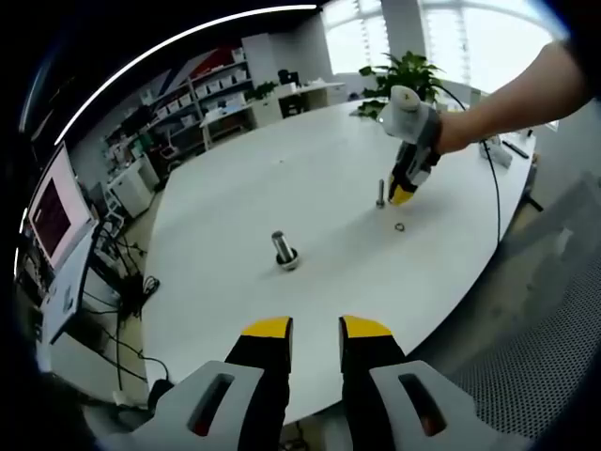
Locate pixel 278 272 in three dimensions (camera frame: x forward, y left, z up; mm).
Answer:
(312, 55, -69)

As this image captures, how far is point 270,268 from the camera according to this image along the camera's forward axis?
321 millimetres

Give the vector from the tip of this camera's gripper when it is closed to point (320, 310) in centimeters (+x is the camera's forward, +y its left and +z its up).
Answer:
(13.1, -1.3, -5.9)

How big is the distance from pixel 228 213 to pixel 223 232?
0.216 feet

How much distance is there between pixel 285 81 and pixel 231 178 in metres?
3.420

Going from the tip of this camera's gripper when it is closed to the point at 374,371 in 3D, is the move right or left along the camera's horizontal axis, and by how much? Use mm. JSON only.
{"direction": "right", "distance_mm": 25}

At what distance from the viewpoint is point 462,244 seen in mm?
274

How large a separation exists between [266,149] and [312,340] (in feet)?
2.268

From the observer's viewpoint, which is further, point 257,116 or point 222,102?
point 222,102

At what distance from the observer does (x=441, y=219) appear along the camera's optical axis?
322 mm

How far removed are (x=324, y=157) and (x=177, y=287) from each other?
51.5 cm

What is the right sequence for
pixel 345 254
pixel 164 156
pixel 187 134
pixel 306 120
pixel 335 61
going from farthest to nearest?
1. pixel 187 134
2. pixel 164 156
3. pixel 335 61
4. pixel 306 120
5. pixel 345 254

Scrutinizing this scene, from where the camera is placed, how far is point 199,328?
0.841ft

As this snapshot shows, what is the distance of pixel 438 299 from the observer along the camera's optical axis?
8.91 inches

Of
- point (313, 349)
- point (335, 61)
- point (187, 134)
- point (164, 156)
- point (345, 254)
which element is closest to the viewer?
point (313, 349)

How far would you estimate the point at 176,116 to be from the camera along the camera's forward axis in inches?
130.57

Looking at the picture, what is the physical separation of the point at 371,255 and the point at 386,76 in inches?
35.55

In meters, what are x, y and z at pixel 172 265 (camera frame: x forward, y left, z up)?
(0.368, 0.321, -0.081)

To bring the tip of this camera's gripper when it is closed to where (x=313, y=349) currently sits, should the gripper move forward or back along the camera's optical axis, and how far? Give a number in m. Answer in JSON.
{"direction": "forward", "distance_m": 0.094}

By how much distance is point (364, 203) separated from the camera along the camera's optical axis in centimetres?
39.1

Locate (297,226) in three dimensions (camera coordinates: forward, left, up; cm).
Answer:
(37.8, 3.0, 0.6)

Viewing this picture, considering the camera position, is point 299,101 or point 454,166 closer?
point 454,166

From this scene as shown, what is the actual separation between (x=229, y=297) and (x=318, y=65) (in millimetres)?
4857

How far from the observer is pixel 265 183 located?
0.519 m

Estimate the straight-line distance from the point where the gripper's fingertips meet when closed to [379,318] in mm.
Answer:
154

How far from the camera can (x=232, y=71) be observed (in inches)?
130.97

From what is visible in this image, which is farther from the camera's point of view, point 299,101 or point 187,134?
point 187,134
